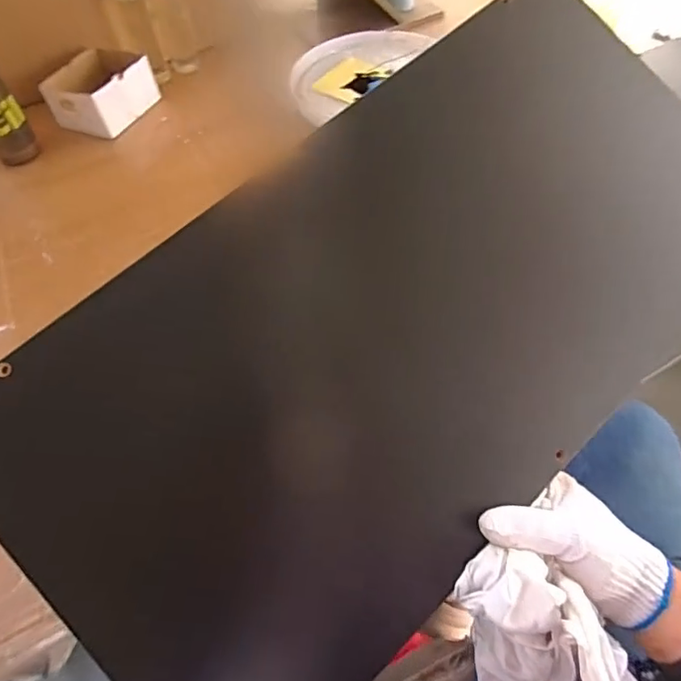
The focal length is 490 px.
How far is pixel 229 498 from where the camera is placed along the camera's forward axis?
1.856 feet

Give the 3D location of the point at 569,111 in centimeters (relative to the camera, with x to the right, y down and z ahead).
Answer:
(24.8, -24.9, 53.6)

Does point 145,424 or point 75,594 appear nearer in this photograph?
point 75,594

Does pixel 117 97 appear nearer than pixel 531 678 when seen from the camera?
No

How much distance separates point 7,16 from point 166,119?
326mm

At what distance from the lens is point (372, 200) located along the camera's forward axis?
64.2cm

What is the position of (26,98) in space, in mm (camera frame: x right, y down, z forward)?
(-607, -468, 915)

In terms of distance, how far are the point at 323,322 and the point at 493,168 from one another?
0.281 metres

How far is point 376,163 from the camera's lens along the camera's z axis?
0.632 meters

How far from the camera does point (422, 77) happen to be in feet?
1.921

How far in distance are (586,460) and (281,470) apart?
1.099ft

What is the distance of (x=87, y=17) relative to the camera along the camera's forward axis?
90.8 cm

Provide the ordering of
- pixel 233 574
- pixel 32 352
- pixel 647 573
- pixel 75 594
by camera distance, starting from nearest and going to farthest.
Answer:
pixel 647 573 → pixel 32 352 → pixel 75 594 → pixel 233 574

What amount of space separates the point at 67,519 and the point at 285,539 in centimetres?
24.2

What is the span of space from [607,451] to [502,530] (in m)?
0.249

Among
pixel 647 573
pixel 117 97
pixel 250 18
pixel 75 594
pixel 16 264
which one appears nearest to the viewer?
pixel 647 573

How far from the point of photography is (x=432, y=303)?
64.7 cm

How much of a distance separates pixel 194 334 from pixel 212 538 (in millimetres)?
226

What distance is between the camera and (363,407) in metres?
0.645

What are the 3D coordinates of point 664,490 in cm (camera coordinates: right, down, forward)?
(31.6, 14.6, 49.9)

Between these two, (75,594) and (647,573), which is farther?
(75,594)

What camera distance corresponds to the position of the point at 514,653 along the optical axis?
0.351 m

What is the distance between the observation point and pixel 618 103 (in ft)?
1.648
